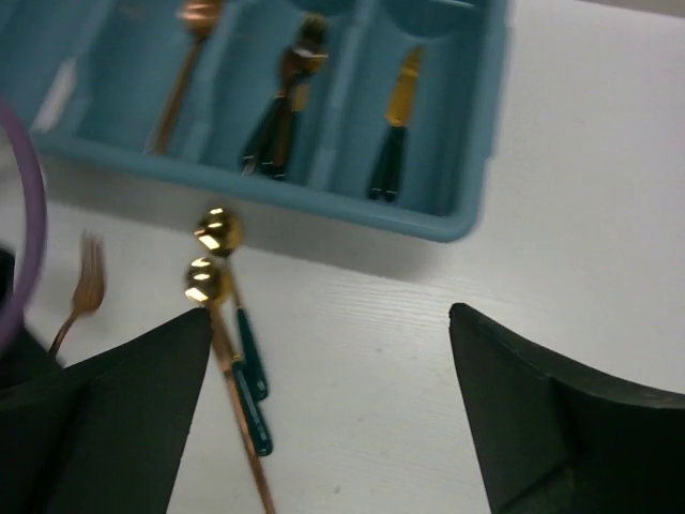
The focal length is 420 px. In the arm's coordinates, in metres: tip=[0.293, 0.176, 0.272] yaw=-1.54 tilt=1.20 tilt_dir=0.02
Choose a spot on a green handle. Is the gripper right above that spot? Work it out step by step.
Green handle: at (255, 374)
Where the gripper would land: (336, 370)
Offset right in the image ≈ -0.071 m
Offset up in the image ≈ -0.004 m
Image right, in the arm's axes = (cos(yaw), sin(yaw)) = (cos(-1.54), sin(-1.54)) = (0.031, -1.000)
Image up, in the arm's axes = (-sin(yaw), cos(yaw)) = (1.000, 0.031)
Move = offset right · image right + offset up · image up = -0.071 · (0.031, -1.000) + (-0.004) · (1.000, 0.031) = (-0.006, 0.071) m
Goal = tip + move = (0.293, 0.176) + (-0.006, 0.071) = (0.287, 0.247) m
Length of the move = √((-0.006)² + 0.071²) = 0.071 m
Lined up (within 0.02 m)? 0.071 ≥ 0.02, so no
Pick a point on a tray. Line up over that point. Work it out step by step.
Tray: at (89, 66)
Where the gripper would land: (336, 370)
Offset right in the image ≈ -0.227 m
Offset up in the image ≈ 0.269 m
Image right, in the arm's axes = (cos(yaw), sin(yaw)) = (cos(-1.54), sin(-1.54)) = (0.031, -1.000)
Image up, in the arm's axes = (-sin(yaw), cos(yaw)) = (1.000, 0.031)
Move = offset right · image right + offset up · image up = -0.227 · (0.031, -1.000) + 0.269 · (1.000, 0.031) = (0.262, 0.235) m
Goal = tip + move = (0.293, 0.176) + (0.262, 0.235) = (0.555, 0.411) m
Length of the move = √(0.262² + 0.235²) = 0.352 m
Lined up before moving (within 0.02 m)? 0.352 ≥ 0.02, so no
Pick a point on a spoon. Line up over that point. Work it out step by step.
Spoon: at (200, 15)
Where the gripper would land: (336, 370)
Offset right in the image ≈ -0.146 m
Offset up in the image ≈ 0.374 m
Image right, in the arm's axes = (cos(yaw), sin(yaw)) = (cos(-1.54), sin(-1.54)) = (0.031, -1.000)
Image up, in the arm's axes = (-sin(yaw), cos(yaw)) = (1.000, 0.031)
Move = offset right · image right + offset up · image up = -0.146 · (0.031, -1.000) + 0.374 · (1.000, 0.031) = (0.369, 0.158) m
Goal = tip + move = (0.293, 0.176) + (0.369, 0.158) = (0.662, 0.334) m
Length of the move = √(0.369² + 0.158²) = 0.401 m
Lined up before moving (within 0.02 m)? 0.401 ≥ 0.02, so no
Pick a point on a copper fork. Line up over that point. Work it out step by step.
Copper fork: at (89, 281)
Where the gripper would land: (336, 370)
Offset right in the image ≈ -0.231 m
Offset up in the image ≈ 0.082 m
Image right, in the arm's axes = (cos(yaw), sin(yaw)) = (cos(-1.54), sin(-1.54)) = (0.031, -1.000)
Image up, in the arm's axes = (-sin(yaw), cos(yaw)) = (1.000, 0.031)
Move = offset right · image right + offset up · image up = -0.231 · (0.031, -1.000) + 0.082 · (1.000, 0.031) = (0.075, 0.234) m
Goal = tip + move = (0.293, 0.176) + (0.075, 0.234) = (0.368, 0.410) m
Length of the move = √(0.075² + 0.234²) = 0.246 m
Lined up before moving (within 0.02 m)? 0.246 ≥ 0.02, so no
